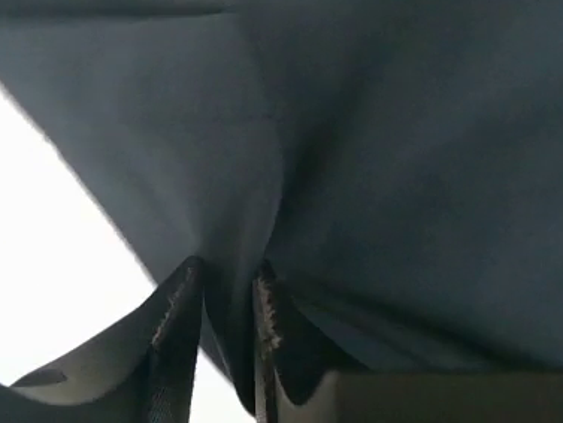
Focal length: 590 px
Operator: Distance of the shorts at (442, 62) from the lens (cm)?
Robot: 14.1 cm.
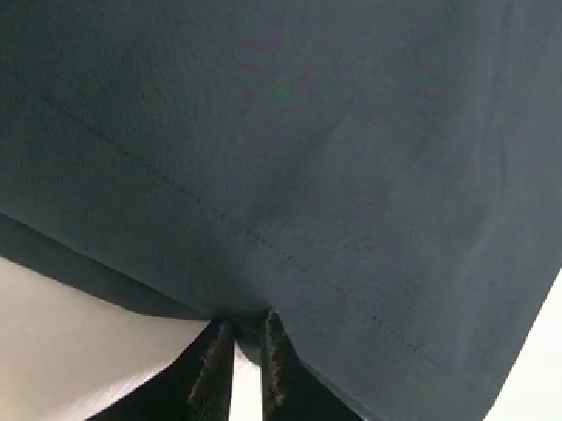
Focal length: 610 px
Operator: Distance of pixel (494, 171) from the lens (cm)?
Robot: 17.9 cm.
